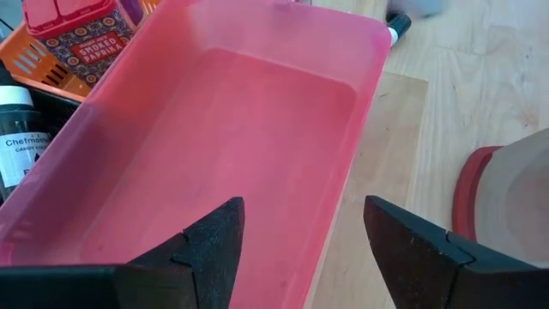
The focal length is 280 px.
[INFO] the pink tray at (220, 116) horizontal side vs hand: Left.
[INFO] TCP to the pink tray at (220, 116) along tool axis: 6.2 in.
